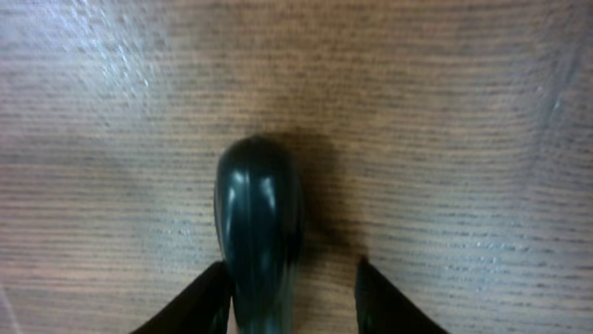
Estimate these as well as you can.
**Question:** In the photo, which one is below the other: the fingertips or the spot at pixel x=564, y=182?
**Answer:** the fingertips

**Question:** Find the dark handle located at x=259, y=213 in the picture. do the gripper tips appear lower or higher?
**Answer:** lower

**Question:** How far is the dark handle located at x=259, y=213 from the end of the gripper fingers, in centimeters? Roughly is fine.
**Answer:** 3 cm

